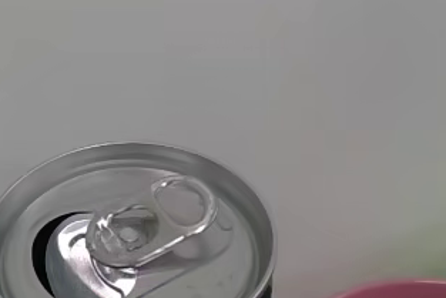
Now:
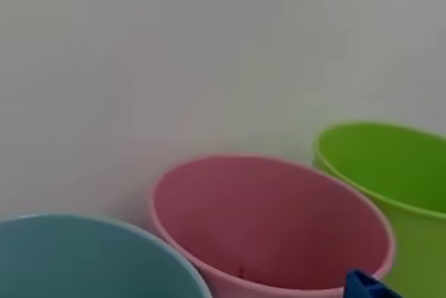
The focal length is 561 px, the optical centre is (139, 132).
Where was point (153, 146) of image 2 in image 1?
[283, 269]
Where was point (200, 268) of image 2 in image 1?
out of view
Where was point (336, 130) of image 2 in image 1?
out of view
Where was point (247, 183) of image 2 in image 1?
out of view
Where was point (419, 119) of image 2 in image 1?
out of view
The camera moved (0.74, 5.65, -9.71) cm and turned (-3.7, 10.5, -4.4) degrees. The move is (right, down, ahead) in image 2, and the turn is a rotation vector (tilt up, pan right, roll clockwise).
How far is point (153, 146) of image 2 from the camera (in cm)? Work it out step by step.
Match in image 1: (283, 269)
Lens distortion: small
Corrected for the turn = (283, 269) rotated by (3.7, -10.5, 4.4) degrees = (167, 234)
Parallax in y = 234 - 146 = 88 px
Pixels from centre = 234 - 132 = 102 px
Depth = (focal length * move down - pixels from centre * move ahead) / parallax = (561 * 5.65 - 102 * (-9.71)) / 88 = (3169.65 - (-990.42)) / 88 = 4160.07 / 88 = 47.3 cm
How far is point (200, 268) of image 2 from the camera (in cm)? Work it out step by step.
Match in image 1: out of view, so can't triangulate
Estimated depth ≈ 32.4 cm
